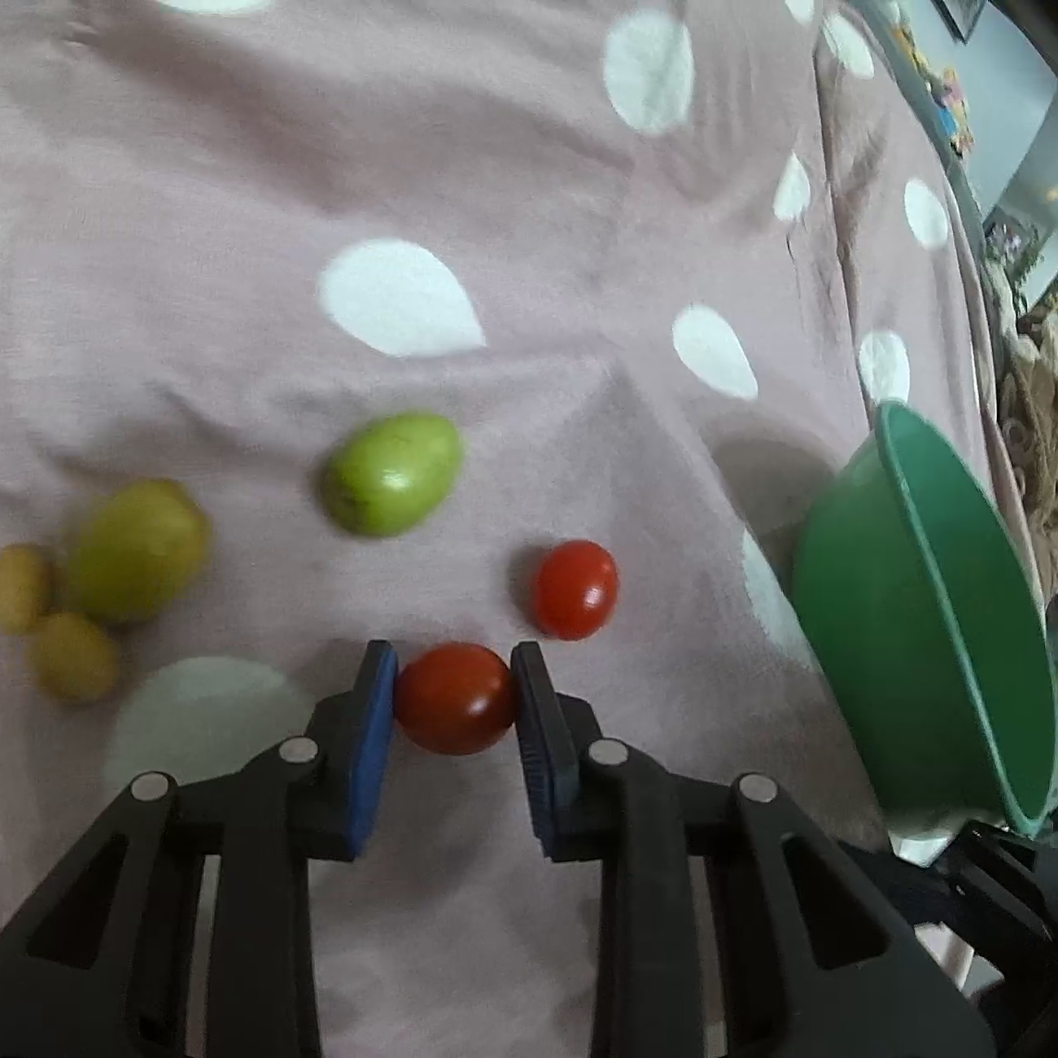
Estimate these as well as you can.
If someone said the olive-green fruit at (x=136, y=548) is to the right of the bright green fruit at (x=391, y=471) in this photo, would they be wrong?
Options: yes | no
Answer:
yes
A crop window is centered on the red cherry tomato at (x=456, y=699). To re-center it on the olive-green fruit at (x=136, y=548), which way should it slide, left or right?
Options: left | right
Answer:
left
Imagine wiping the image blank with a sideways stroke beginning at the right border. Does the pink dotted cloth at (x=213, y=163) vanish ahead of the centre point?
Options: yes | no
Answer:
no
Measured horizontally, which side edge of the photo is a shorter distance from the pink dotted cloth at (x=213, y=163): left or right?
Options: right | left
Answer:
left
